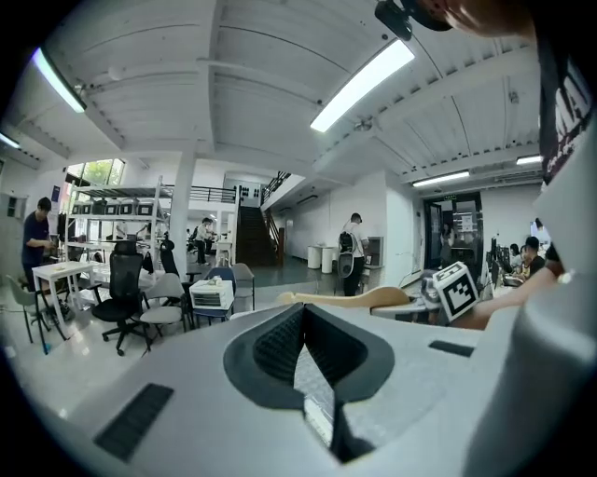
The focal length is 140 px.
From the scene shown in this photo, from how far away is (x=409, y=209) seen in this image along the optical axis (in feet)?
10.306

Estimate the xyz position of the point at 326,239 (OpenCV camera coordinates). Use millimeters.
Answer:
(785, 92, 4264)

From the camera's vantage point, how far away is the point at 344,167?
2.887m

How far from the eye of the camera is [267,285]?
264.0 centimetres

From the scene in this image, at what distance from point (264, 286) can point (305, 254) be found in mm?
2809

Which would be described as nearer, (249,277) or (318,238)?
(249,277)

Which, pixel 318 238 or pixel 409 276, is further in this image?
pixel 318 238

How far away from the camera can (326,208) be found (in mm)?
4345

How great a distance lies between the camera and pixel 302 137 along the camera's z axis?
2007mm

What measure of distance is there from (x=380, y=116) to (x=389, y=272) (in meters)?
2.816

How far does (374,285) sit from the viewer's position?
2.620m

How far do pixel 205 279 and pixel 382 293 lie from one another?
1877 millimetres

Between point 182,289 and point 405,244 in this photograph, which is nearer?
point 182,289

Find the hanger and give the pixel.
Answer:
(354, 299)

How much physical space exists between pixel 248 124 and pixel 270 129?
1.093ft

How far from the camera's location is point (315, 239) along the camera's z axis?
186.81 inches

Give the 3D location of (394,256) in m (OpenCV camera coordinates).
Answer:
(2.053, 0.435, 2.744)

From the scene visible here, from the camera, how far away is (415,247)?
3374 millimetres
